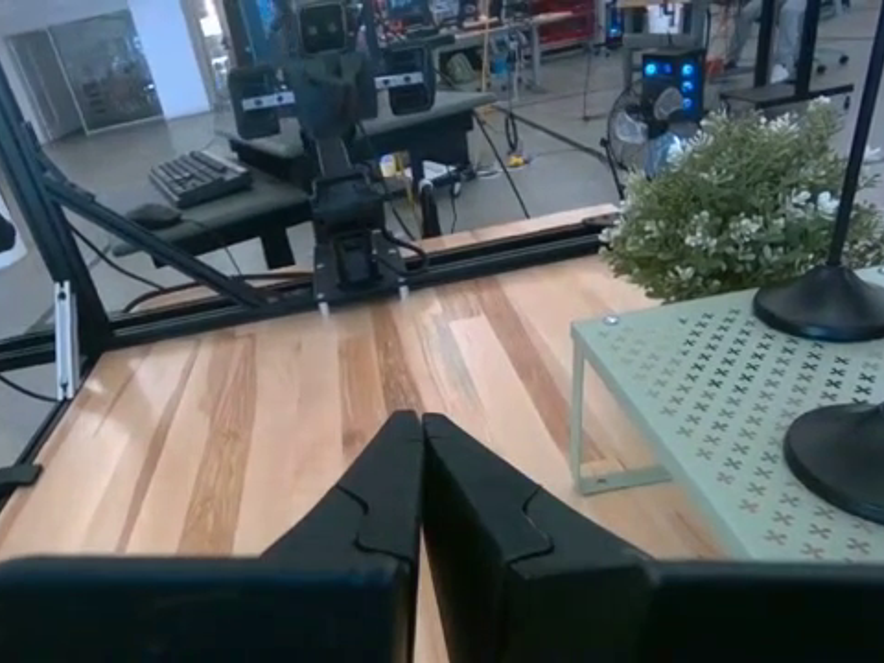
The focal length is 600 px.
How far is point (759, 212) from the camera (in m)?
0.406
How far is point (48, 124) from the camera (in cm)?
440.7
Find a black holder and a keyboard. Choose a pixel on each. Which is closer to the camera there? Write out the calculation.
Black holder: pixel (827, 306), depth ≈ 31.4 cm
Keyboard: pixel (197, 177), depth ≈ 115.3 cm
Compare the depths: 31.4 < 115.3
Answer: black holder
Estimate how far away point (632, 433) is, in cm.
46.9
